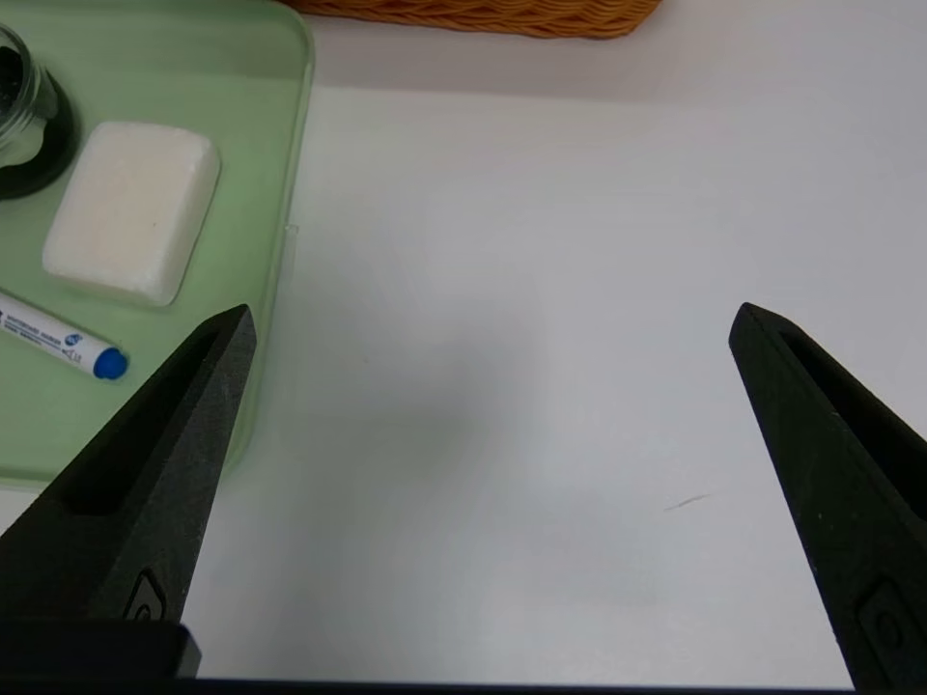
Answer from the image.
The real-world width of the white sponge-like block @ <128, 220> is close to 6.3 cm.
